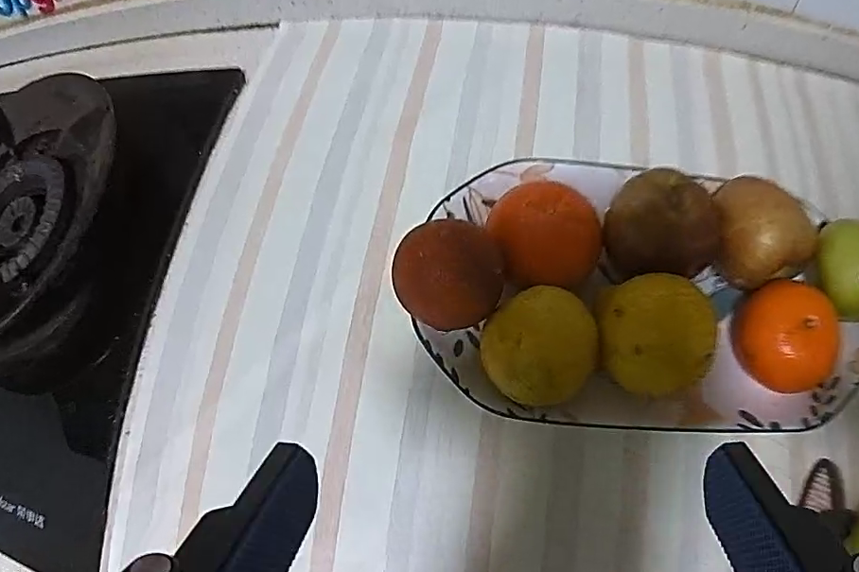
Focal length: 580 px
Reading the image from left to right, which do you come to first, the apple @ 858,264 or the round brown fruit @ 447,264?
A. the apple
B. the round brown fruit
B. the round brown fruit
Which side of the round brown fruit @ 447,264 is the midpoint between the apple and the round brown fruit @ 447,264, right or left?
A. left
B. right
B. right
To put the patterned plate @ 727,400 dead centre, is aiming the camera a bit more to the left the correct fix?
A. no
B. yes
A. no
